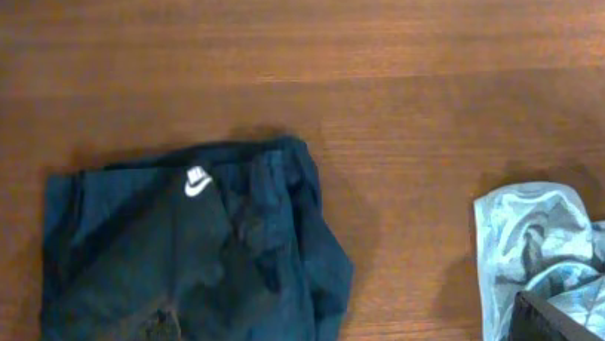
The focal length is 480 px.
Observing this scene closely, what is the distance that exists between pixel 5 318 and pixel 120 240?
173mm

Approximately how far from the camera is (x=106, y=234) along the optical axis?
446 millimetres

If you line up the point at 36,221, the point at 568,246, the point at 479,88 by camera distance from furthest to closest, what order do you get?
the point at 36,221 → the point at 479,88 → the point at 568,246

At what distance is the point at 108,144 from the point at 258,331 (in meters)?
0.261

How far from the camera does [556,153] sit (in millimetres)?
445

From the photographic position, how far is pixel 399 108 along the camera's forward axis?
481 millimetres

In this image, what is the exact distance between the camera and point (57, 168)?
52.8 cm

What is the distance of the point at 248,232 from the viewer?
43.1cm

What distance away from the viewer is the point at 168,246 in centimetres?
42.0

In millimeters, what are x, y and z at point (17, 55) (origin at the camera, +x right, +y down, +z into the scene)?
(-322, -131, 571)

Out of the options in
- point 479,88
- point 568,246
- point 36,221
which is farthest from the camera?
point 36,221

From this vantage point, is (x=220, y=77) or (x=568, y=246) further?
(x=220, y=77)

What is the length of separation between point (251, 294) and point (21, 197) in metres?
0.287

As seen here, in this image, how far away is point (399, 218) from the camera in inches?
18.00

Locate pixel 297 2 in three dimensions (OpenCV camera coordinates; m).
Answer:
(-0.005, -0.186, 0.528)

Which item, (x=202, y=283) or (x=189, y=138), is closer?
(x=202, y=283)

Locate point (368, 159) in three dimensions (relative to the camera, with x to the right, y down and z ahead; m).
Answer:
(0.066, -0.011, 0.475)

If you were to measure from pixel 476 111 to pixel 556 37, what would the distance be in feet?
0.390

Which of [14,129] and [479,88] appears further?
[14,129]

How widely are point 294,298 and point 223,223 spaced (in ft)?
0.297

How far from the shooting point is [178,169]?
0.462 m

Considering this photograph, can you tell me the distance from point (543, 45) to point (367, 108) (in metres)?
0.195

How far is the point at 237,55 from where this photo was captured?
0.525 meters
